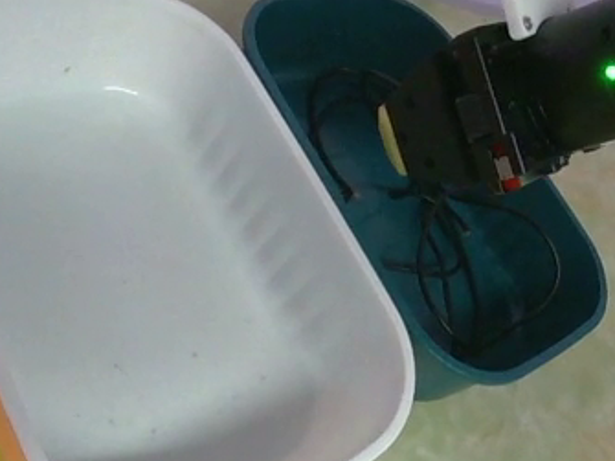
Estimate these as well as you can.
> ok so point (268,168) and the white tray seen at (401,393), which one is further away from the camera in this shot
Point (268,168) lies farther out.
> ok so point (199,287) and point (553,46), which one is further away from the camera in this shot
Point (199,287) lies farther out.
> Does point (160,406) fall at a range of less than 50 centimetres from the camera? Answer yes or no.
yes
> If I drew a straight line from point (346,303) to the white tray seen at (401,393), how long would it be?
roughly 5.3 centimetres
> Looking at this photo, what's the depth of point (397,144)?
Estimated at 33.3 centimetres.
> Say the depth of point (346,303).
Point (346,303) sits about 33.6 centimetres away.
